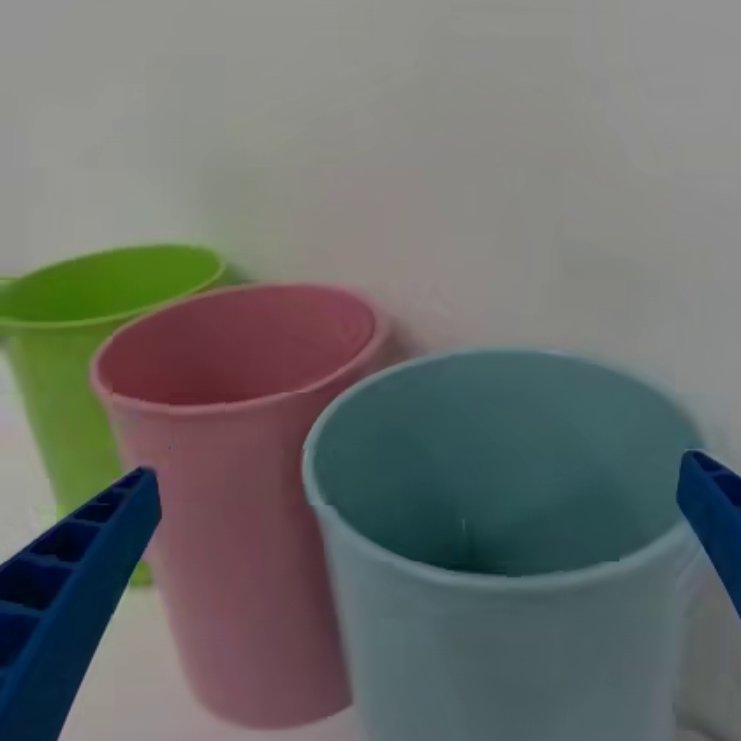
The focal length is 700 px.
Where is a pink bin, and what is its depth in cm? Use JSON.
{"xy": [224, 407], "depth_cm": 31.8}
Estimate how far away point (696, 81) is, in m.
0.29
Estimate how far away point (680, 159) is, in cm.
30.3
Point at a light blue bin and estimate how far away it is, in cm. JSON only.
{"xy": [479, 523], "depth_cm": 38.5}
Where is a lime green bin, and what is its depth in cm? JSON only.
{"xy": [51, 328], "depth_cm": 42.8}
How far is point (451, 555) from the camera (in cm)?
39.1
